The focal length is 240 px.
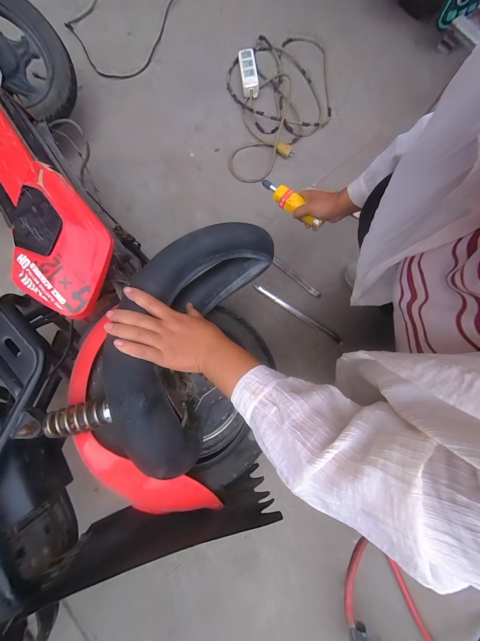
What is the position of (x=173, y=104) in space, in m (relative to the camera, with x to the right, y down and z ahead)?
(-0.233, -0.757, 0.830)

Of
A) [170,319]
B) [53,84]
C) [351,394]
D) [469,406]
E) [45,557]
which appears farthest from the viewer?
[53,84]

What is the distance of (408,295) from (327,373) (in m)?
0.38

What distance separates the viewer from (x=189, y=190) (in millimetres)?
734

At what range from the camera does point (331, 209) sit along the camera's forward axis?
1.675 feet

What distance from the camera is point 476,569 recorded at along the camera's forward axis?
142 mm

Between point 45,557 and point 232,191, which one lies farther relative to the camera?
point 232,191

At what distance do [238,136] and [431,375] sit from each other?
916mm

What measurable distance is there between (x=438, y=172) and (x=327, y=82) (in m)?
0.96

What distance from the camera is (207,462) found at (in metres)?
0.43

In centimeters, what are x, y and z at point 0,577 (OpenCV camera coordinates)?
(-33.5, 35.9, 33.0)

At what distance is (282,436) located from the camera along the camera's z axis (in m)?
0.25

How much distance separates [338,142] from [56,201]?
0.87 metres

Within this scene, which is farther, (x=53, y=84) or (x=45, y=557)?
(x=53, y=84)

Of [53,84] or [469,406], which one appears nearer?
[469,406]

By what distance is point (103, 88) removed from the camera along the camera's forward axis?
0.84m

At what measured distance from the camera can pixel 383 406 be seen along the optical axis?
9.18 inches

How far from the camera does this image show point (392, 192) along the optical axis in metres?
0.29

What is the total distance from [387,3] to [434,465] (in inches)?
61.20

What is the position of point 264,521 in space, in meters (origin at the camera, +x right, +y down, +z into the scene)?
(0.037, 0.303, 0.357)

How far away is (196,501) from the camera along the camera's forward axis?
40.5 centimetres

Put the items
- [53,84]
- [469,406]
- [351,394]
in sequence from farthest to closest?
[53,84] > [351,394] > [469,406]

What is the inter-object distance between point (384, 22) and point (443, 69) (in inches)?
11.60
